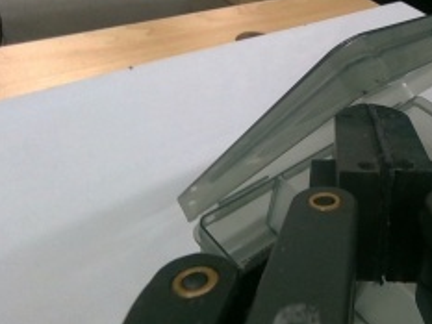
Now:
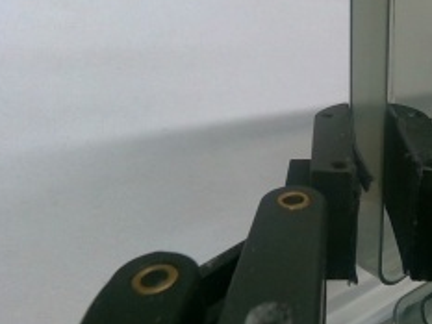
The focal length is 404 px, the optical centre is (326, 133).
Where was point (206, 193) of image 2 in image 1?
[100, 205]
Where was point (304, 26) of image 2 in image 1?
[169, 89]
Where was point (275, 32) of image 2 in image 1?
[146, 99]
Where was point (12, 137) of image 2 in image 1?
out of view
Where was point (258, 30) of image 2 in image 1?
[133, 101]
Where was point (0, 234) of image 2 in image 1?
out of view
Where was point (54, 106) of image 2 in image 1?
out of view
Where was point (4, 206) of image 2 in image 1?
out of view
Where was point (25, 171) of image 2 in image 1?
out of view
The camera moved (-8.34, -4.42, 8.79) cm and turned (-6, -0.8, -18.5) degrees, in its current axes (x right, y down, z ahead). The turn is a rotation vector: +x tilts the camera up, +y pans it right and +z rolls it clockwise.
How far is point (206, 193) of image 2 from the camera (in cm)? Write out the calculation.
In image 1: (100, 205)
Lens distortion: small
Without the rotation = (100, 205) rotated by (6, 0.8, 18.5) degrees = (104, 89)
Shift in y = 89 - 193 = -104 px
Pixels from centre = 89 - 133 = -44 px
Depth = (focal length * move down - pixels from centre * move ahead) / shift = (404 * (-4.42) - (-44) * 8.79) / (-104) = (-1785.68 - (-386.76)) / (-104) = -1398.92 / (-104) = 13.5 cm
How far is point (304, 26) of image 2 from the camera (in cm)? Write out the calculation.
In image 1: (169, 89)
Lens distortion: small
Without the rotation = (169, 89) rotated by (6, 0.8, 18.5) degrees = (201, -1)
Shift in x = 201 - 304 = -103 px
Pixels from centre = 201 - 326 = -125 px
Depth = (focal length * move right - pixels from centre * move ahead) / shift = (404 * (-8.34) - (-125) * 8.79) / (-103) = (-3369.36 - (-1098.75)) / (-103) = -2270.61 / (-103) = 22.0 cm
